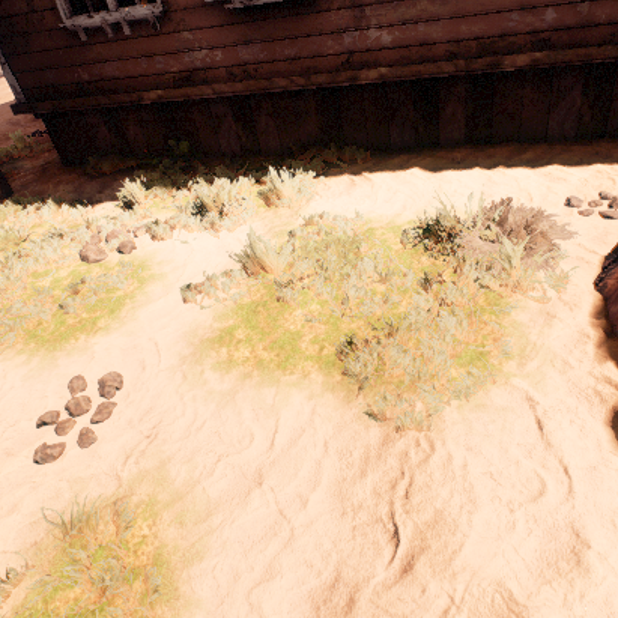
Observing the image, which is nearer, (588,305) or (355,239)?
(588,305)

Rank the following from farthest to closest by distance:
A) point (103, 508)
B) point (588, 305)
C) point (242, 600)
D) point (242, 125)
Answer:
point (242, 125) → point (588, 305) → point (103, 508) → point (242, 600)

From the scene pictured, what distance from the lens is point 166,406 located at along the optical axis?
9.54 feet

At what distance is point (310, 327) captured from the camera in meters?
3.26

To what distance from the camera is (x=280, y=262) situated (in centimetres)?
376

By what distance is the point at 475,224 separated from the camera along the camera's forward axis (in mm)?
3480

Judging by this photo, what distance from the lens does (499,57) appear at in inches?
178

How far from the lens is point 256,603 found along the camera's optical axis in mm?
1966

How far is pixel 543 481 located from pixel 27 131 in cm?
1150

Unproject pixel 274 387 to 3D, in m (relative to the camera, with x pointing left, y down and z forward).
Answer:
(0.20, 0.45, 2.87)

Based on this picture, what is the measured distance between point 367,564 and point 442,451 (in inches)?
24.8

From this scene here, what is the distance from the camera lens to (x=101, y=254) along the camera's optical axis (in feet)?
15.1

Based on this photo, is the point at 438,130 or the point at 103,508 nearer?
the point at 103,508

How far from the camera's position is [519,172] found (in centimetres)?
454

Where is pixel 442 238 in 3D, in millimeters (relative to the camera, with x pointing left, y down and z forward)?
(-1076, -575, 3775)

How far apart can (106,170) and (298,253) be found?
4057 millimetres

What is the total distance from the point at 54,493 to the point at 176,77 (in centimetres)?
501

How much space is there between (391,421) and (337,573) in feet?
2.52

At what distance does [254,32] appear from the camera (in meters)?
5.19

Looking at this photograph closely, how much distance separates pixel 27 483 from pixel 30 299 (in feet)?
6.30

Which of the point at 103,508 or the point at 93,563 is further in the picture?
the point at 103,508

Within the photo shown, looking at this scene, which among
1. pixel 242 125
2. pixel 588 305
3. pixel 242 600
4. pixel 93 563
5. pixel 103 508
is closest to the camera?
pixel 242 600

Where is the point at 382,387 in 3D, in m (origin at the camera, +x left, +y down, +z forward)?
(-0.42, 0.43, 2.73)
